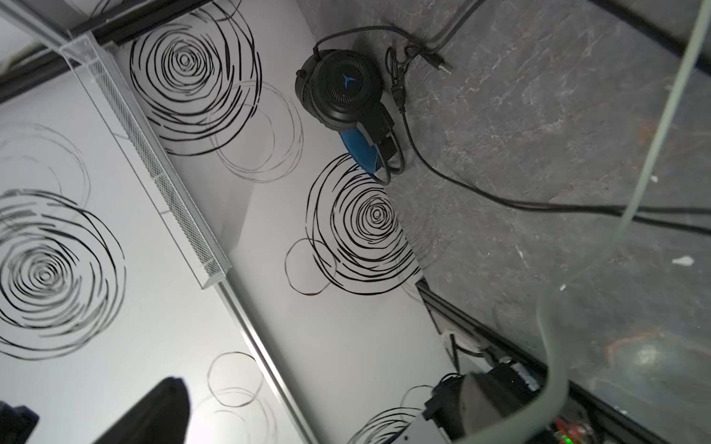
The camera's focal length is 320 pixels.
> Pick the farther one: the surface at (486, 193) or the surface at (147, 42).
the surface at (147, 42)
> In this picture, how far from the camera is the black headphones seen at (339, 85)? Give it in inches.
16.1 inches
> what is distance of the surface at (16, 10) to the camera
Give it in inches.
15.4 inches
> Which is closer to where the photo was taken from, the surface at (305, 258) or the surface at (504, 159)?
the surface at (504, 159)
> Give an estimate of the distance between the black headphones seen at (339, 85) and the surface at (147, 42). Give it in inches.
18.2 inches
